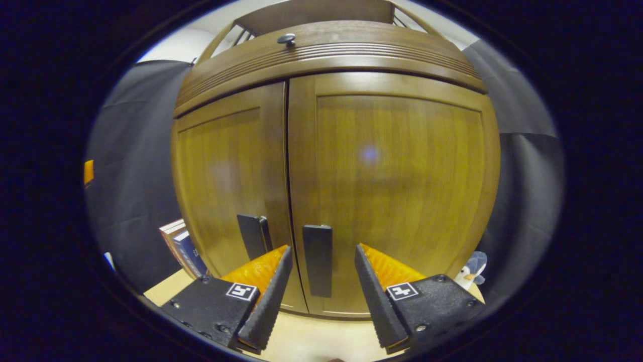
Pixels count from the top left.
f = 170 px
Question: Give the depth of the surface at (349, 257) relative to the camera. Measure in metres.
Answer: around 0.189 metres

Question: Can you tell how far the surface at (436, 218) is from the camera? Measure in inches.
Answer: around 6.1 inches

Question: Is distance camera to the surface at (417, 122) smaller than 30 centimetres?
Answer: yes

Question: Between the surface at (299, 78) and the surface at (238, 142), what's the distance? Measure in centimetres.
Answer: around 11.4 centimetres

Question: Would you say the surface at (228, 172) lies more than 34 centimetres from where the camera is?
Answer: no

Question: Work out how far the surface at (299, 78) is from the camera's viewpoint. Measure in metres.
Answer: around 0.145 metres

